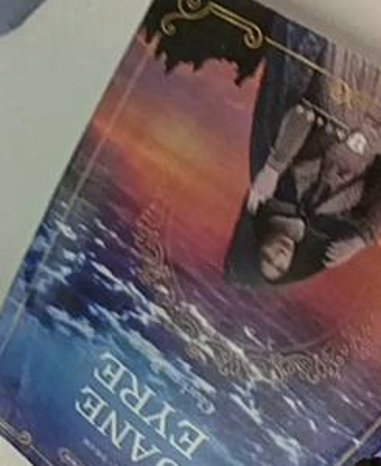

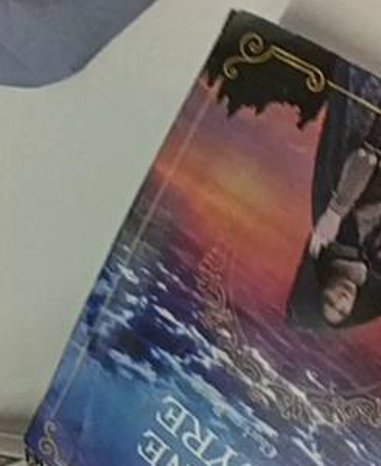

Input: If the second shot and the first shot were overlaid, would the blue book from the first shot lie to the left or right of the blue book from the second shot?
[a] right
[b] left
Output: b
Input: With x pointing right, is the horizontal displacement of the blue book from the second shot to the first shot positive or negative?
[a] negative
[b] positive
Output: a
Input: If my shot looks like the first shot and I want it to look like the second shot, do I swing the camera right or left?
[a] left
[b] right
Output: a
